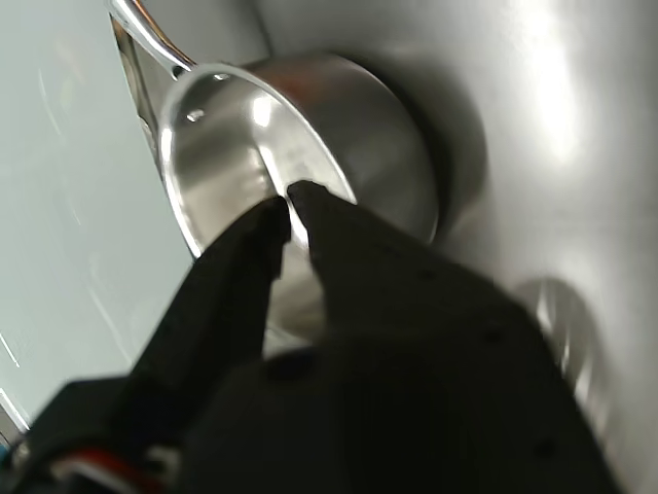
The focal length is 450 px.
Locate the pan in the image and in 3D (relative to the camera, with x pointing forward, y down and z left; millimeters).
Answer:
(369,134), at (239, -64, -28)

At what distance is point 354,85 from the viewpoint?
9.94 inches

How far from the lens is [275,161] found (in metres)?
0.391

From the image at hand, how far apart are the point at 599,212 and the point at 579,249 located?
31 mm

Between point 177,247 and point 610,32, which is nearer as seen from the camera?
point 610,32

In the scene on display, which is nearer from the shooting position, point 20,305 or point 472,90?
point 472,90

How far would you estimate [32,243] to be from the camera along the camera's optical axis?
1.513ft

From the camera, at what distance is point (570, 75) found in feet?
0.647

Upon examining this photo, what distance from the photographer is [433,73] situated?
0.843 ft

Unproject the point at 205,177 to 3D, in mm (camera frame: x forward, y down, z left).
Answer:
(375, -63, 99)

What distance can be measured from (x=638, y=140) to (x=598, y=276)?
0.096m

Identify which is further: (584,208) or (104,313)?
(104,313)

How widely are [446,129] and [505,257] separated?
0.098 m

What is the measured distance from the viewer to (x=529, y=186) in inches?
9.98

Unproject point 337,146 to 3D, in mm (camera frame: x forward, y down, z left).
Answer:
(219, -52, -10)

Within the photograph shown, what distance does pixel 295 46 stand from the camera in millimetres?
323

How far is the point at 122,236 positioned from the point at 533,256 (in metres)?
0.484

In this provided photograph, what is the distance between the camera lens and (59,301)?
48.9cm
